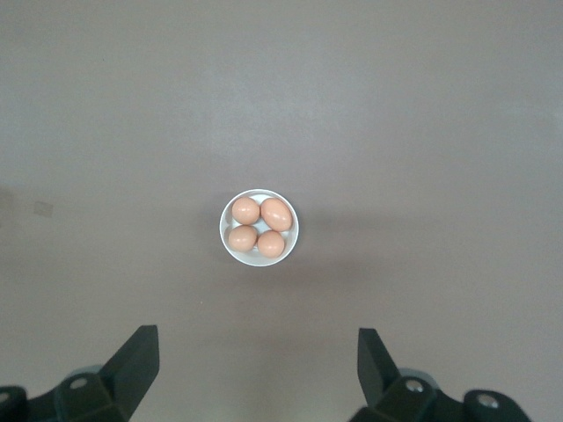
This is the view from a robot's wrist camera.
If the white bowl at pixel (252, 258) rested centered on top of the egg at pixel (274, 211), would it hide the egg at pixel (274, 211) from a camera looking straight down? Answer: yes
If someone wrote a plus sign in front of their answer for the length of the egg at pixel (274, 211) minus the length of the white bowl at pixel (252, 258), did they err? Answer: yes
